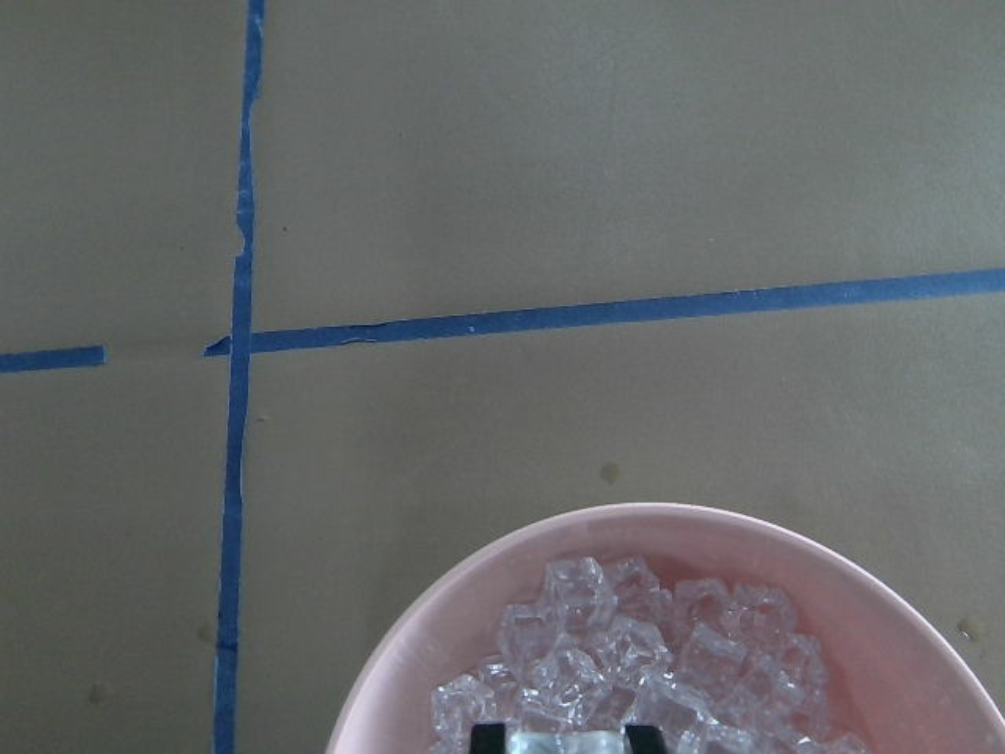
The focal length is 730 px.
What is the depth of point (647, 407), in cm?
32.2
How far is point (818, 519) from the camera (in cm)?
30.3
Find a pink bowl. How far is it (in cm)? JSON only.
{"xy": [905, 691], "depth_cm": 22.4}
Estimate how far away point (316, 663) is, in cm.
31.8
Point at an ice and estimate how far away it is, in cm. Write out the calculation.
Location: (581, 597)
Edges: (574, 560), (582, 632)
Span in the image = √((582 - 574)² + (632 - 560)²) = 72 px
True span ≈ 2.8 cm
Distance = focal length × true span / span in the image = 730 × 2.8 / 72 = 28.4 cm
